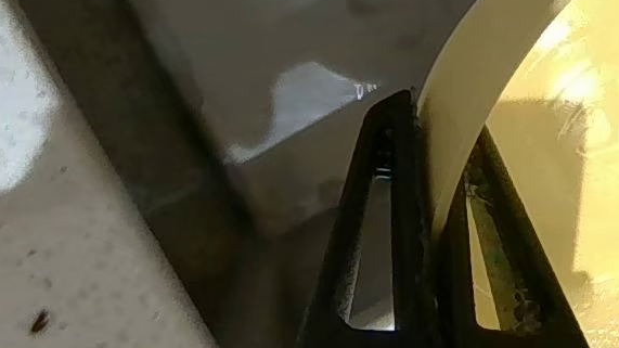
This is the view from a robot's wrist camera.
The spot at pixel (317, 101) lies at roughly 44.9 centimeters from the camera.
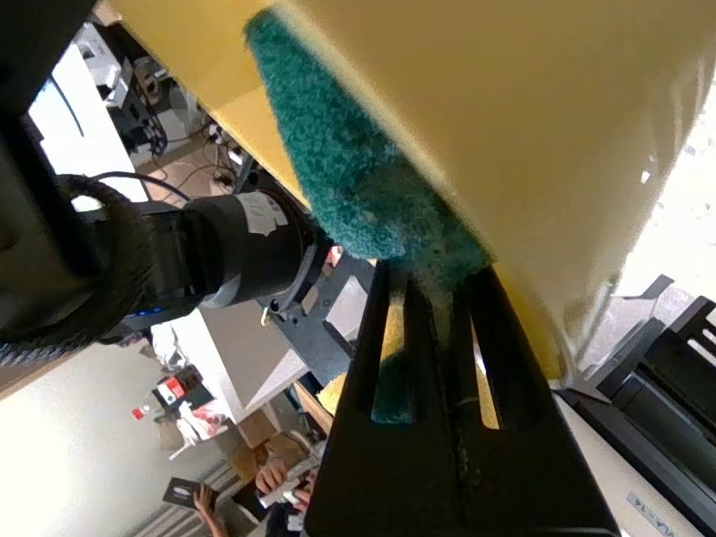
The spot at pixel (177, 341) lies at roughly 164.6 centimeters from the camera.
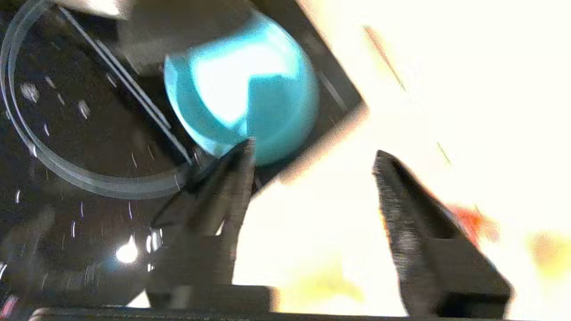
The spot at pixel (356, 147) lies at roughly 32.7 centimeters from the camera.
